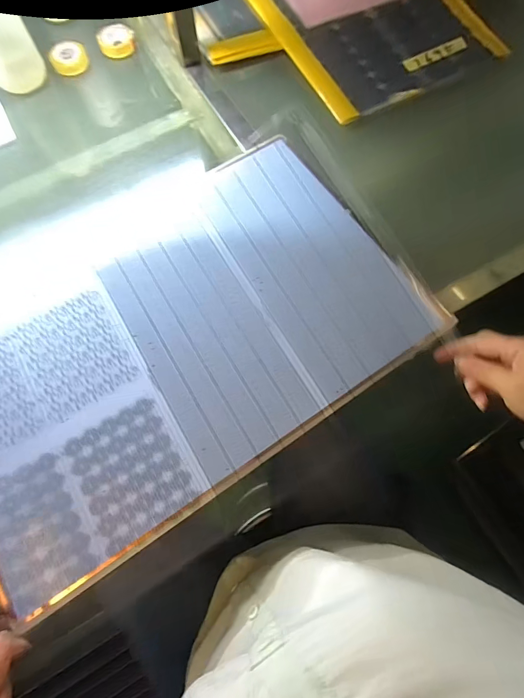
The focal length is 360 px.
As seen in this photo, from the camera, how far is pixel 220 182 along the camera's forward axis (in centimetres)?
41.0

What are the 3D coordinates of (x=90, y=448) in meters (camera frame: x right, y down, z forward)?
(-0.172, 0.099, 0.362)

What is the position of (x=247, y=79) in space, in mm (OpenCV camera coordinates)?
(-21, -391, 522)

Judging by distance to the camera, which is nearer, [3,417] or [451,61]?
[3,417]

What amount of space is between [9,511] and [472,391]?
45.9 cm

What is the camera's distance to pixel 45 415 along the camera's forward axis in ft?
1.227

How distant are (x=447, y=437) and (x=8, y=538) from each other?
0.915 meters

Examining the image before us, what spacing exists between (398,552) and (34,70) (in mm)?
764

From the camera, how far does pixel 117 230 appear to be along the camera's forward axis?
1.424ft

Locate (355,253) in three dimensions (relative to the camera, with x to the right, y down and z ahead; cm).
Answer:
(9.9, -10.0, 38.0)

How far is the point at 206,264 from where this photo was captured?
409 mm

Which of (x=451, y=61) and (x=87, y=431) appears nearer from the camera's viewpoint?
(x=87, y=431)

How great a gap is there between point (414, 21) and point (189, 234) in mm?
487

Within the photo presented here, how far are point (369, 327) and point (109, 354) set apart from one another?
0.924 ft

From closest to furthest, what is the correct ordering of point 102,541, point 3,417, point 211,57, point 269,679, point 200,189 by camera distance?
1. point 269,679
2. point 102,541
3. point 3,417
4. point 200,189
5. point 211,57

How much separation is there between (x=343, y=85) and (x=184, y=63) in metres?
0.233

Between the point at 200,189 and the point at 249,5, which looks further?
the point at 249,5

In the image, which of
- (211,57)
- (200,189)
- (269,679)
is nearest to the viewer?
(269,679)

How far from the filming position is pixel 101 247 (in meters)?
0.430

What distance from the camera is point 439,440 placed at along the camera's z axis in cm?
92.3

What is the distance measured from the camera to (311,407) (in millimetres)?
371

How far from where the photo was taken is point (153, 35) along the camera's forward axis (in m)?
0.547

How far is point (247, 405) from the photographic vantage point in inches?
14.71
